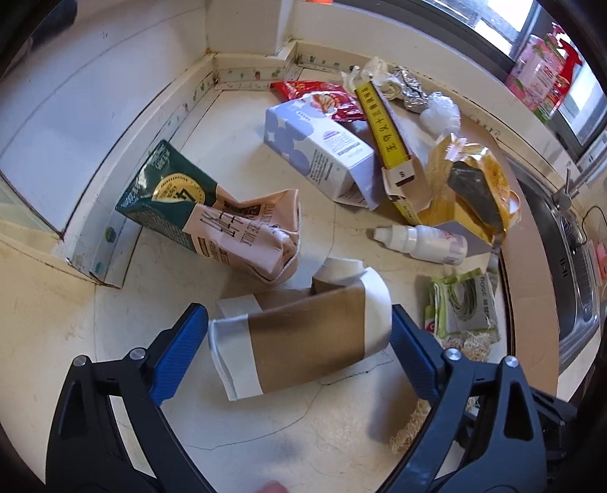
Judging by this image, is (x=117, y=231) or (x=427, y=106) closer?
(x=117, y=231)

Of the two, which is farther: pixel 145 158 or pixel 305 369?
pixel 145 158

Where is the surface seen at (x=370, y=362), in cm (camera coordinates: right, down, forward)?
(4.2, 7.1, 11.8)

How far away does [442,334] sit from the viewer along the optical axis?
0.124 meters

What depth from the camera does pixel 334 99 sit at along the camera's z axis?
211 millimetres

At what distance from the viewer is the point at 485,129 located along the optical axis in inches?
11.97

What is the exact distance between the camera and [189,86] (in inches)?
6.98

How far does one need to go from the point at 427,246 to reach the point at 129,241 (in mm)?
198

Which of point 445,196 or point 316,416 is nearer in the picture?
point 316,416

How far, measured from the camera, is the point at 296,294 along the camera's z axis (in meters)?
0.128

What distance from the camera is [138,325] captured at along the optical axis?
0.349ft

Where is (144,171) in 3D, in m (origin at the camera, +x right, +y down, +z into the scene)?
(-0.089, -0.039, 0.111)

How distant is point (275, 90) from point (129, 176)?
0.181 m

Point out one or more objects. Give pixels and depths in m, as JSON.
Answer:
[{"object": "crushed paper cup", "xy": [304, 341], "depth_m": 0.088}, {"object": "gold foil bag", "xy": [470, 190], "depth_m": 0.121}, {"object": "white-and-blue carton", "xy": [315, 152], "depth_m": 0.149}, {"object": "long yellow box", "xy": [383, 129], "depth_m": 0.148}, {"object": "low wall ledge", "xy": [110, 171], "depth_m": 0.110}, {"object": "crumpled green-and-pink carton", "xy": [213, 220], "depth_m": 0.106}]

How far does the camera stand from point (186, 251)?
0.132 metres

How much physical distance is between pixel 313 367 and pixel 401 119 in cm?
28.1

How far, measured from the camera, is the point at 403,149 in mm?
131

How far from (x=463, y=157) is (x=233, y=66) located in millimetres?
252
